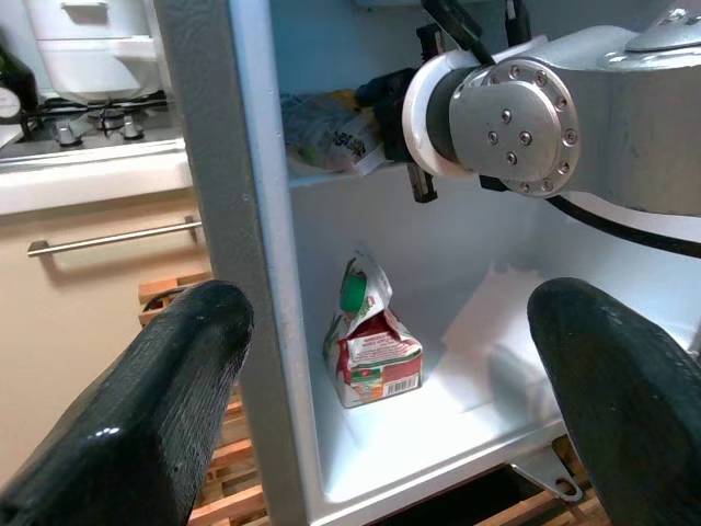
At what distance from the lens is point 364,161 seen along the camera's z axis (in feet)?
0.946

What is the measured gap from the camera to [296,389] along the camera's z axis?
0.759 ft

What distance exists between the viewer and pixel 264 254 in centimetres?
19.3

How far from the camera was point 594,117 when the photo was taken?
0.520ft

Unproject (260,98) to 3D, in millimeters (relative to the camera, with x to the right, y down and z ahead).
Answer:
(-34, -62, 162)

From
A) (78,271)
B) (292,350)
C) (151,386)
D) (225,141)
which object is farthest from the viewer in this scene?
(78,271)

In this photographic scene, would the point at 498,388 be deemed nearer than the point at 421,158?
No

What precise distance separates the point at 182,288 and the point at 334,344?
29.0 centimetres

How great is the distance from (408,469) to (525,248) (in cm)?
28.7

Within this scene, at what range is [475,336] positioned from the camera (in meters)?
0.398

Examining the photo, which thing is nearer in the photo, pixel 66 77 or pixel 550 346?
pixel 550 346

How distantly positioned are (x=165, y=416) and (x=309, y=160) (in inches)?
10.55

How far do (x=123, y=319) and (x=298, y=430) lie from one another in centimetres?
47.3

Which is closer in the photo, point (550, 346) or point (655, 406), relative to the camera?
point (655, 406)

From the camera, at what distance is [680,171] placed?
0.141 meters

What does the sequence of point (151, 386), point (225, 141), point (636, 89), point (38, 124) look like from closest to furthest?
point (151, 386) < point (636, 89) < point (225, 141) < point (38, 124)

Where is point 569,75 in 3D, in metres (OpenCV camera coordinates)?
(0.079, -0.070, 0.160)

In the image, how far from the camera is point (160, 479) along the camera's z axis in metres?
0.063

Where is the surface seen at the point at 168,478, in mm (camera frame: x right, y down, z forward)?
(-27, 31, 64)

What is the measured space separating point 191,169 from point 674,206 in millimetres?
174

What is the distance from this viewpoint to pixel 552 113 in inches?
6.64

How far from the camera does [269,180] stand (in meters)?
0.176
